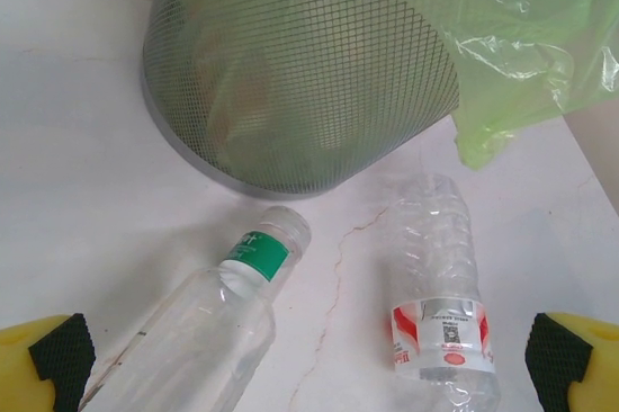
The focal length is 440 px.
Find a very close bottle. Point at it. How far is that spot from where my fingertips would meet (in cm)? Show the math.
Where the fingertips would meet: at (306, 336), depth ≈ 9.4 cm
Very close bottle: at (447, 385), depth ≈ 28.4 cm
Ahead = object depth - fingertip depth = 28.4 - 9.4 = 19.0 cm
Right of the fingertips ≈ 9.5 cm
Down from the fingertips ≈ 10.4 cm
Distance = √(ahead² + right² + down²) = √(19.0² + 9.5² + 10.4²) = 23.7 cm
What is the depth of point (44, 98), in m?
0.30
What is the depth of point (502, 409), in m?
0.36
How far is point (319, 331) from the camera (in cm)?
31.8
